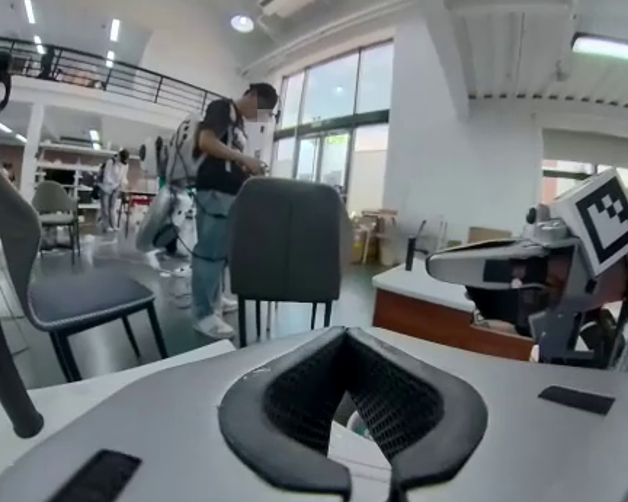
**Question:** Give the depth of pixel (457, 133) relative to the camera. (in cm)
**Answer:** 256.1

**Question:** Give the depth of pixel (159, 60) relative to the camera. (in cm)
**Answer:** 367.8

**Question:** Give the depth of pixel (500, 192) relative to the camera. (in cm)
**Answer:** 232.2

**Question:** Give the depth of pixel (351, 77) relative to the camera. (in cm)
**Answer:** 391.1

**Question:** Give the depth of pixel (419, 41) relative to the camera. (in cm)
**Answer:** 257.4

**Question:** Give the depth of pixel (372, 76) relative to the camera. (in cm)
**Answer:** 357.7

